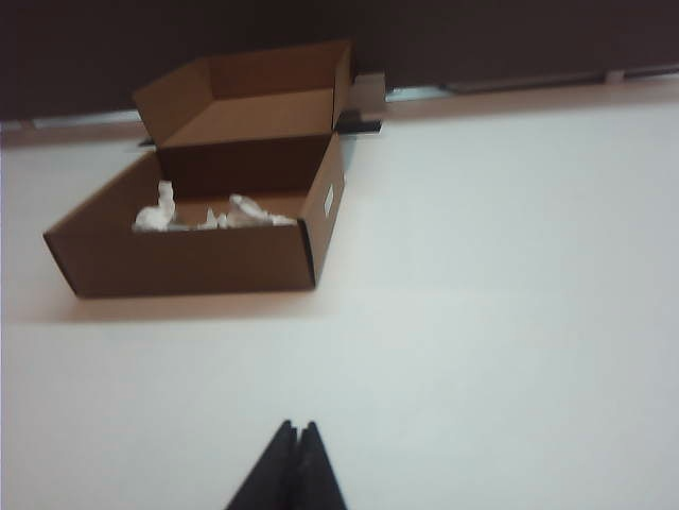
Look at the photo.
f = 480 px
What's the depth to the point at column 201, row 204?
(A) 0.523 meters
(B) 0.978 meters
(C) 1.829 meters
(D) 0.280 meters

(A)

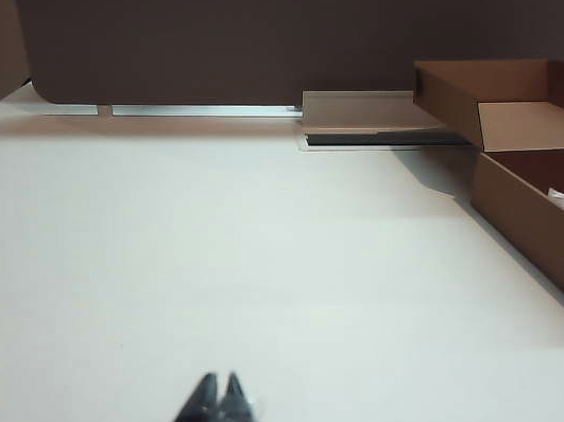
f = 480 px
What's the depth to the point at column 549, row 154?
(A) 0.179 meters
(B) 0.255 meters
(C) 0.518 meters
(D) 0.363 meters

(C)

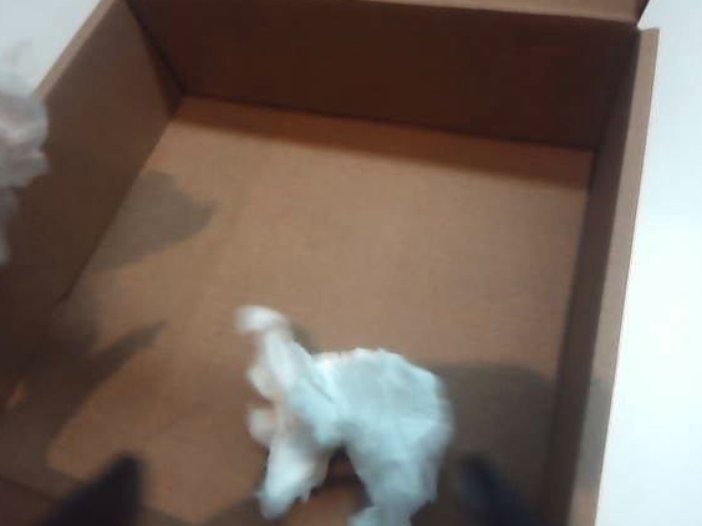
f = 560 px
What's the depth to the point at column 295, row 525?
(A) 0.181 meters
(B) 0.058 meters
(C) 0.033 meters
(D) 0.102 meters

(A)

